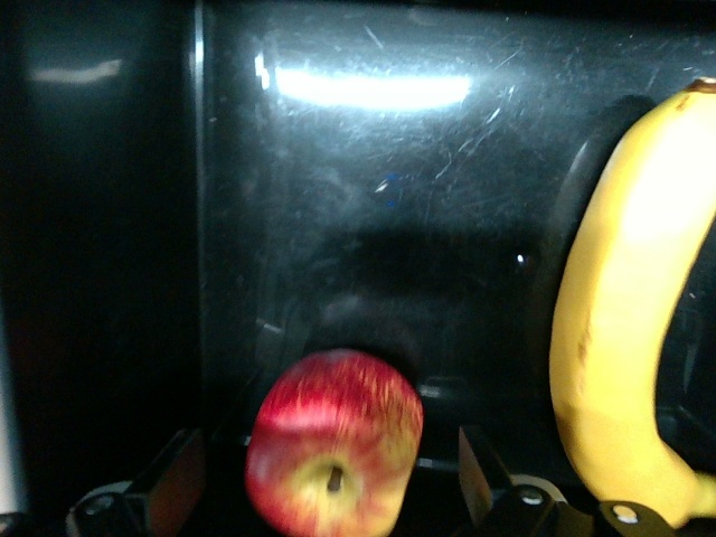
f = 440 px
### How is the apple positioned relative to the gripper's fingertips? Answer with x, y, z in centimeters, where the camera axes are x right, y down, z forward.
[0.0, 0.1, -1.2]

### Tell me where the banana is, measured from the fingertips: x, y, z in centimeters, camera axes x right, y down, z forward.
[11.2, -8.3, -1.3]

